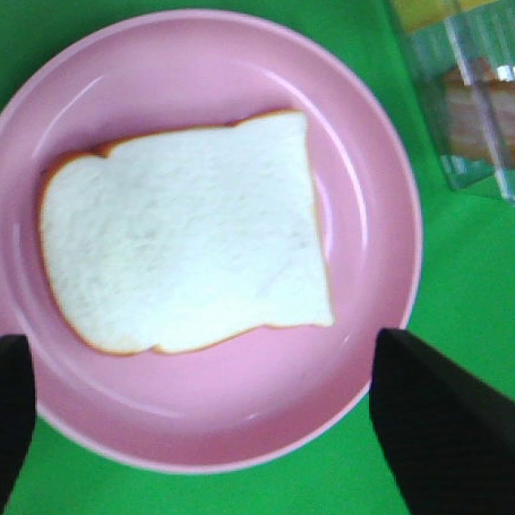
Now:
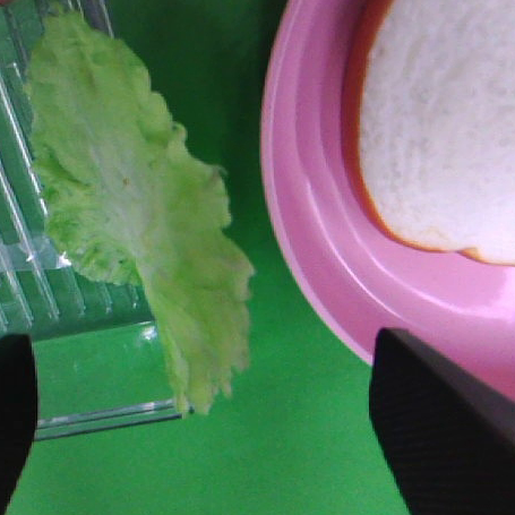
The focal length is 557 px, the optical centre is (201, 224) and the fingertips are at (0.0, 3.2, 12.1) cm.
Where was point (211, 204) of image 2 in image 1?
out of view
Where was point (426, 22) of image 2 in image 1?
[74, 201]
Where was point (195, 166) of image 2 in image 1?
out of view
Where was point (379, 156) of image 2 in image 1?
[70, 294]
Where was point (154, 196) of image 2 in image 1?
out of view
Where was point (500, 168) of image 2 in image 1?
[154, 285]
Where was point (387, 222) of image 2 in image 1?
[91, 340]
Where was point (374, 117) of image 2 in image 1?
[57, 267]
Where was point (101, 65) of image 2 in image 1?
out of view
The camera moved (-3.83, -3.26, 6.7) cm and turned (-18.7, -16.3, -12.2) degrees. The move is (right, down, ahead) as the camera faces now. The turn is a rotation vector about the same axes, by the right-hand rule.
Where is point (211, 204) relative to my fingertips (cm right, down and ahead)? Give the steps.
In image 1: out of view, so can't triangulate
Depth ≈ 11.6 cm
Right of the camera = (x - centre x) * depth / focal length = (211 - 201) * 11.6 / 557 = 0.2 cm
Down from the camera = (y - centre y) * depth / focal length = (204 - 224) * 11.6 / 557 = -0.4 cm
From the fingertips = (right, down, depth) - fingertips = (0.2, -0.4, 11.6) - (0.0, 3.2, 12.1) = (0.2, -3.6, -0.5) cm
Would the fingertips close on that exact spot? no
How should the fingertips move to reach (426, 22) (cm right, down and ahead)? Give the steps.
In image 1: (74, 201)
Lens distortion: small
Corrected for the turn = (74, 201) rotated by (18.7, 16.3, 12.2) degrees = (260, 1)
Disparity in x = 260 - 426 = -166 px
Pixels from centre = 260 - 201 = 59 px
Depth = (focal length * move right - pixels from centre * move ahead) / disparity = (557 * (-3.83) - 59 * 6.7) / (-166) = (-2133.31 - 395.3) / (-166) = -2528.61 / (-166) = 15.2 cm
Right of the camera = (x - centre x) * depth / focal length = (426 - 201) * 15.2 / 557 = 6.1 cm
Down from the camera = (y - centre y) * depth / focal length = (22 - 224) * 15.2 / 557 = -5.5 cm
From the fingertips = (right, down, depth) - fingertips = (6.1, -5.5, 15.2) - (0.0, 3.2, 12.1) = (6.1, -8.7, 3.1) cm
Would the fingertips close on that exact spot? no
